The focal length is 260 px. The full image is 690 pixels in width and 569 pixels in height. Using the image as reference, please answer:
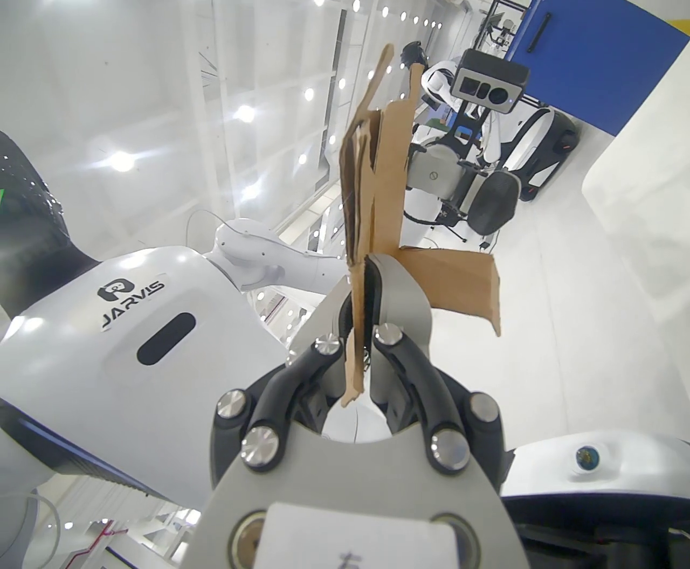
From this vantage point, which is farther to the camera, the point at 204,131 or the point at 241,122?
the point at 241,122

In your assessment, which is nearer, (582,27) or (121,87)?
(582,27)

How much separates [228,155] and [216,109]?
2.434 feet

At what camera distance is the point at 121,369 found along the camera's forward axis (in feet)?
0.783

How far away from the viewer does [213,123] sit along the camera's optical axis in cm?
416.4

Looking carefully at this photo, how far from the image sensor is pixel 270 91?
4.602 metres

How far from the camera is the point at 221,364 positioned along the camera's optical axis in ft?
1.020

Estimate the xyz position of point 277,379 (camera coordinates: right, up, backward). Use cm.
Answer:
(-2.3, -3.0, -7.5)

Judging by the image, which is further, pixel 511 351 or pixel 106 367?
pixel 511 351

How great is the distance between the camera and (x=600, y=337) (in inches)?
40.92

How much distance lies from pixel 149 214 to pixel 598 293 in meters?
5.387

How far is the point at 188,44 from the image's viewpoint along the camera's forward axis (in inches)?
133.14

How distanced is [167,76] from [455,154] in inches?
197.18

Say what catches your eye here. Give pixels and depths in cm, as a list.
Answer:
- cardboard [377,178]: 11.4 cm

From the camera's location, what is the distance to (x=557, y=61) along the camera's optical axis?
951 mm

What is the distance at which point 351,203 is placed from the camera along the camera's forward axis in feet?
0.342

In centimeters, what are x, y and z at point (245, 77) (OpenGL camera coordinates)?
(-188.5, 341.6, -419.6)

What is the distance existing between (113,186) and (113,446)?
4774mm
